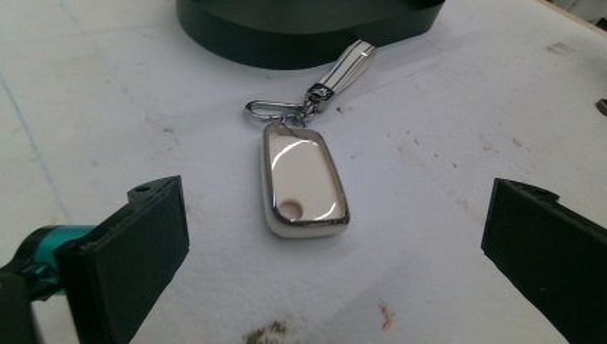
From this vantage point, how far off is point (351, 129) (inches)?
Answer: 8.5
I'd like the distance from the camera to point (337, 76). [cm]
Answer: 23.3
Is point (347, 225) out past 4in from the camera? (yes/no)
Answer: Yes.
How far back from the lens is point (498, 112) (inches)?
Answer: 10.7
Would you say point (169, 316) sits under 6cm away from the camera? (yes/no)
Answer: No.
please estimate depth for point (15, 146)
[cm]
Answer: 15.5
